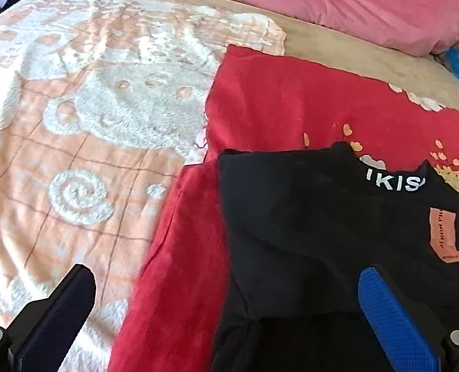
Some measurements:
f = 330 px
1. How far from the peach bear-print blanket seen at x=13, y=134 is the red flowered blanket seen at x=278, y=97?
approx. 33.7 centimeters
2. Which sits in front relative to the camera, the peach bear-print blanket seen at x=13, y=134 or the red flowered blanket seen at x=278, y=97?
the peach bear-print blanket
3. The point at x=210, y=279 or the point at x=369, y=45, which one's closer?
the point at x=210, y=279
4. Which is closer: the point at x=96, y=329, the point at x=409, y=24?
the point at x=96, y=329
5. Camera-to-point at x=406, y=49 range?
approx. 71.5 centimeters
6. Estimate depth: the point at x=398, y=56.
approx. 70.5 centimeters
